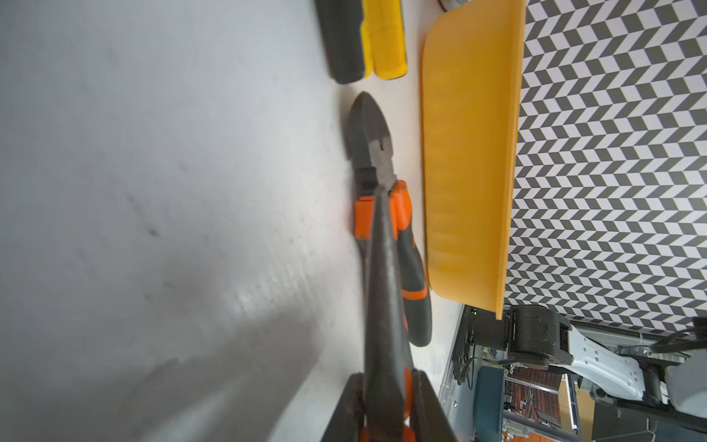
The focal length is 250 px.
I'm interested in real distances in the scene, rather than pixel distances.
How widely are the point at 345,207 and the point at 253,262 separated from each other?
2.08 inches

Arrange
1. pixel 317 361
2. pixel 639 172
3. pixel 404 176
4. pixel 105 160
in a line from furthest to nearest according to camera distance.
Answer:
pixel 639 172 > pixel 404 176 > pixel 317 361 > pixel 105 160

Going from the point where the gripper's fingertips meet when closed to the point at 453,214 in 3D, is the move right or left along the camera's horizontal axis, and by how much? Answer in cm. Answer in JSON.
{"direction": "right", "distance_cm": 6.2}

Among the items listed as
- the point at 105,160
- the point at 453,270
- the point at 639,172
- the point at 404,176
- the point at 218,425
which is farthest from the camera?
the point at 639,172

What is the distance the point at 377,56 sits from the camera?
0.398ft

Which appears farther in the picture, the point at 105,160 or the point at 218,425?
the point at 218,425

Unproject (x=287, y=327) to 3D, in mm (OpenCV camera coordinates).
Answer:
(-31, 31, 89)

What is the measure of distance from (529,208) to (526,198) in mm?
27

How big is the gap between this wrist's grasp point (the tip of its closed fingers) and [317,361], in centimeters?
2.7

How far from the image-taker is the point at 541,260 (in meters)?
0.66

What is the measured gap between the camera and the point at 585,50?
17.49 inches

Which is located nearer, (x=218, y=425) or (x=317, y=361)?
(x=218, y=425)

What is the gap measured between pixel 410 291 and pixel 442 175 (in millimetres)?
90

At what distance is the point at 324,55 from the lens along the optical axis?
9.6 cm

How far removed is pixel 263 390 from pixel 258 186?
0.06 m

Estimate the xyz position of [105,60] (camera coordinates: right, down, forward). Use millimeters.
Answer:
(-48, -29, 44)

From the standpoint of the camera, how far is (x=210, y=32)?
0.190 feet

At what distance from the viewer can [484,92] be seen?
0.536 feet

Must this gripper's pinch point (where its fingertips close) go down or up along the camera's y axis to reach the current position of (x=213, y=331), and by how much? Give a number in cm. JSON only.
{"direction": "up", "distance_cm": 2.7}

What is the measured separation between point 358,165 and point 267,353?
0.253 feet

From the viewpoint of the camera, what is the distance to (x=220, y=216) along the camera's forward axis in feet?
0.20

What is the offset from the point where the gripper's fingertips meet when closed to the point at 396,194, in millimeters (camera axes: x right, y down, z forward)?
(11, -70, 28)

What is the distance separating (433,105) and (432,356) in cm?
23.3

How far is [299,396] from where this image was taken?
9.8 cm

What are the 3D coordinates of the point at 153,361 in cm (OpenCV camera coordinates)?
(-4.8, 2.5, 5.4)

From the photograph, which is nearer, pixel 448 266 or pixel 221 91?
pixel 221 91

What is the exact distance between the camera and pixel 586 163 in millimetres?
519
